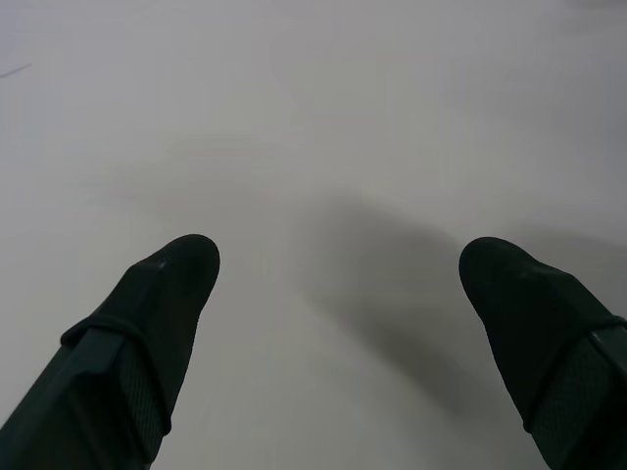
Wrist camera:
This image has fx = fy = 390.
### Which is nearer in depth, the spot at pixel x=340, y=185 or the spot at pixel x=210, y=249?
The spot at pixel x=210, y=249.

### Would you say the spot at pixel x=547, y=359 lies more than 1 in from where the camera is? Return a boolean.
True

### Is the spot at pixel x=308, y=285 or the spot at pixel x=393, y=360 the nearer one?
The spot at pixel x=393, y=360.

### For this image, is the camera closer to the spot at pixel x=405, y=346 or not, when compared with the spot at pixel x=291, y=282? Return a boolean.
True

### How far does the spot at pixel x=547, y=359 sit from the spot at pixel x=405, y=346?
Around 1.9 in.

